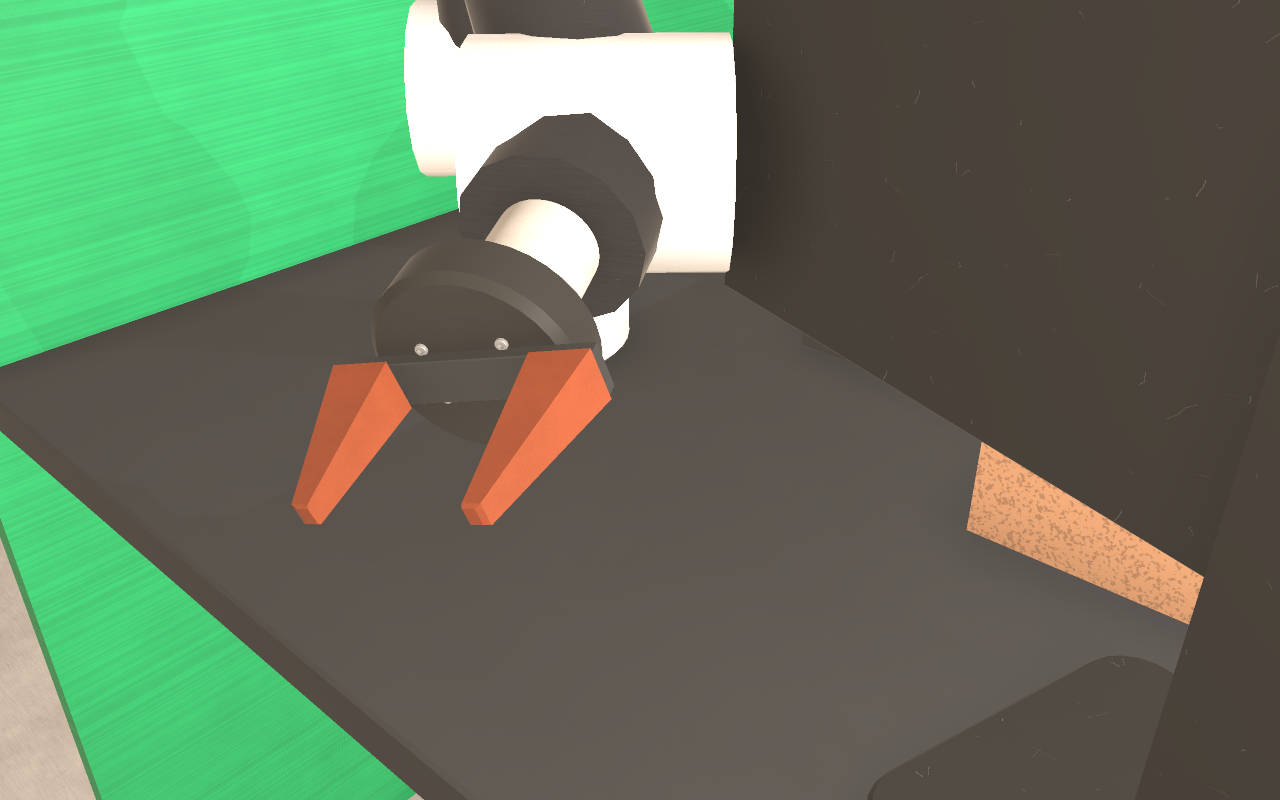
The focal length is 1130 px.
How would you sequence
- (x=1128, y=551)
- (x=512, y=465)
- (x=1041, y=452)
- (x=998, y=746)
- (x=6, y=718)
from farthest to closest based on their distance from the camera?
1. (x=6, y=718)
2. (x=1128, y=551)
3. (x=998, y=746)
4. (x=1041, y=452)
5. (x=512, y=465)

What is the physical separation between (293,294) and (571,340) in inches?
21.07

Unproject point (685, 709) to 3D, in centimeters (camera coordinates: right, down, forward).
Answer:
(2.0, 13.5, 49.4)

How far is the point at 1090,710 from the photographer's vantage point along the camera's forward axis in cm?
47.9

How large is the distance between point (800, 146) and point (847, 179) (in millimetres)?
32

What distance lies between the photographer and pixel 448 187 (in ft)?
3.31

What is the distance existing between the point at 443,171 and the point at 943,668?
1.384 ft

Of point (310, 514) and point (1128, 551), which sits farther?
point (1128, 551)

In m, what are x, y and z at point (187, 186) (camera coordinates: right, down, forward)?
(-0.332, -0.156, 0.828)

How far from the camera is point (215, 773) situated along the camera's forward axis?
1040 mm

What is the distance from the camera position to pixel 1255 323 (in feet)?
1.07

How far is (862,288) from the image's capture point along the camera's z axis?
0.47 metres

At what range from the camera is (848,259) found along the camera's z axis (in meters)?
0.47

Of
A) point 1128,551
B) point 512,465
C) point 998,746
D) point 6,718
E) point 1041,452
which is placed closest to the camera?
point 512,465

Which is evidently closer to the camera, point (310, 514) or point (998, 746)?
point (310, 514)

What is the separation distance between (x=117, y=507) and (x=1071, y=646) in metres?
0.51

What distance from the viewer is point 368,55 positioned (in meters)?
0.90

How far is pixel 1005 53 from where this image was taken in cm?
37.6

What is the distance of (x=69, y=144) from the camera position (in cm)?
75.6

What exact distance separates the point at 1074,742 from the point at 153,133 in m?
0.70

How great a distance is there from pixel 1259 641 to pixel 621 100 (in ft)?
1.00

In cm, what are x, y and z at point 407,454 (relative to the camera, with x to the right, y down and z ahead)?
(-13.8, 3.2, 67.3)
